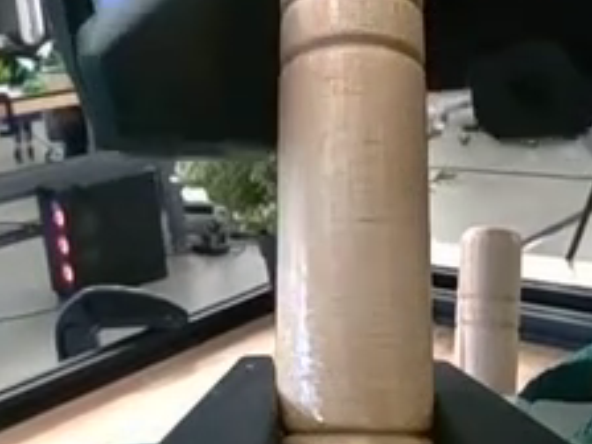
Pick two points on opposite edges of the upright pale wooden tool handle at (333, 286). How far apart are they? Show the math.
Physical size ~ 1.6 cm
Opposite edges: (277, 288), (428, 285)
Size in the image = sqrt((428 - 277)**2 + (288 - 285)**2) = 151 px
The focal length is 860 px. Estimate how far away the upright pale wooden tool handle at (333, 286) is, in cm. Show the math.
Distance from the camera = focal length * physical size / size in the image = 860 * 1.6 / 151 = 9.1 cm
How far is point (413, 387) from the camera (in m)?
0.09
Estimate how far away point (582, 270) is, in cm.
71.0
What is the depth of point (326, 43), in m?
0.10
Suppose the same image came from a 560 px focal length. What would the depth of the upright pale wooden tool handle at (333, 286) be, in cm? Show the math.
Distance from the camera = focal length * physical size / size in the image = 560 * 1.6 / 151 = 5.9 cm
